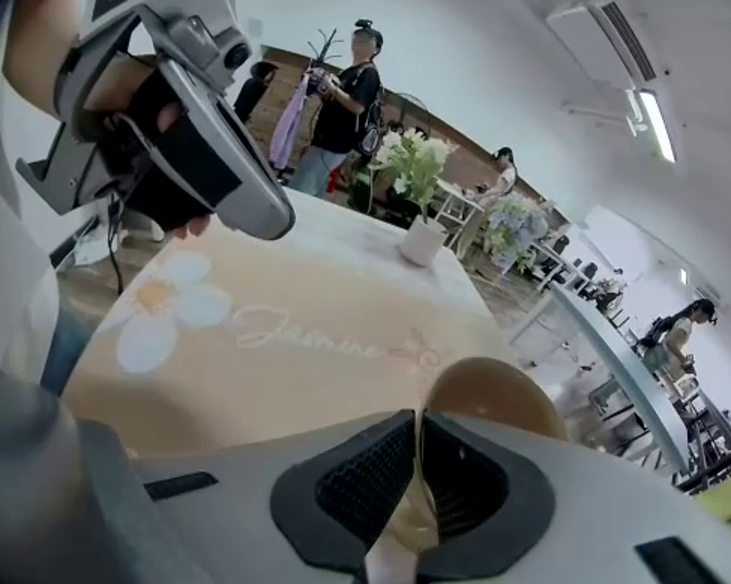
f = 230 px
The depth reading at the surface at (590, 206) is 270 cm.
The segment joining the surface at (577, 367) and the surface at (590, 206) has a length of 306 cm.
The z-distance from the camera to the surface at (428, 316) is 36 cm.
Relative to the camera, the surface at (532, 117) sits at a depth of 205 cm.
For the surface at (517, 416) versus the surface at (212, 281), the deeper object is the surface at (212, 281).
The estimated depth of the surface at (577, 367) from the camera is 187 cm.
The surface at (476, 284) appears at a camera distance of 242 cm.
